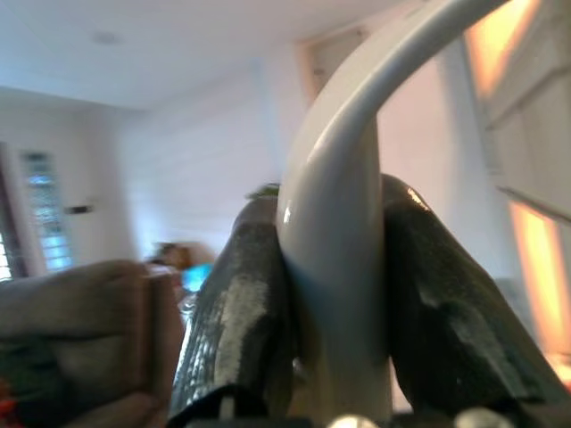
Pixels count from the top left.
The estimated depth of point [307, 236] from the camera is 65 mm.
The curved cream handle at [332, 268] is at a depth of 66 mm.
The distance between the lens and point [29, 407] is 882 mm.
